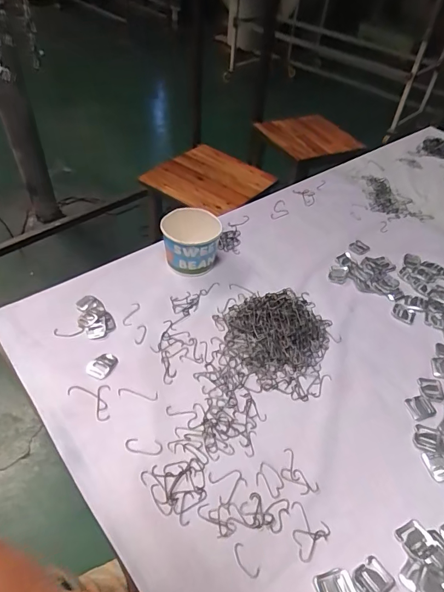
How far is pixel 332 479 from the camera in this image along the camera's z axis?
1.451 ft

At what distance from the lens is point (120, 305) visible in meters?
0.60

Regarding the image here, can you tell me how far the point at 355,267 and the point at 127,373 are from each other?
1.350 ft

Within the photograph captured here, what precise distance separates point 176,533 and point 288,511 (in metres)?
0.12

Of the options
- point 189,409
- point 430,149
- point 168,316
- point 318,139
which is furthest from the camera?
point 318,139

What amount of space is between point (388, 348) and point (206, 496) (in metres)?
0.33

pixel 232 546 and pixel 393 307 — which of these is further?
pixel 393 307

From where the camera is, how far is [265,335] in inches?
22.11

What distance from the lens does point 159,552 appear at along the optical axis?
0.39m

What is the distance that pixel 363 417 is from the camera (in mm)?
500

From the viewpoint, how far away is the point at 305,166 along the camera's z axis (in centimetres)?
124.3

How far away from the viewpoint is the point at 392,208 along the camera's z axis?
0.82m

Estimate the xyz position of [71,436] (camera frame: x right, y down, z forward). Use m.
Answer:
(-0.170, 0.159, 0.451)

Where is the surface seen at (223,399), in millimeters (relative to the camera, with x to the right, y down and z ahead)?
(2, 132, 505)

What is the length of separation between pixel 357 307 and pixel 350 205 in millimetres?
283

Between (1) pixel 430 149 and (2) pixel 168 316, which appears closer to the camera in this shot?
(2) pixel 168 316

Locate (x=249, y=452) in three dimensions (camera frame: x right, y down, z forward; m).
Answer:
(0.032, 0.182, 0.461)

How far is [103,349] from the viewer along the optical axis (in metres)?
0.55

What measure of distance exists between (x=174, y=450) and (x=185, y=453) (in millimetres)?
14

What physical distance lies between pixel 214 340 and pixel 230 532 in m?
0.24

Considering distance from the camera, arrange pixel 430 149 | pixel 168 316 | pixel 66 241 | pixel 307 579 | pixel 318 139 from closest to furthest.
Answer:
pixel 307 579
pixel 168 316
pixel 430 149
pixel 318 139
pixel 66 241

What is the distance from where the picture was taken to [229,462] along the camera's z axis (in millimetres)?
451

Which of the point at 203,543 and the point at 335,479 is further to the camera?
the point at 335,479
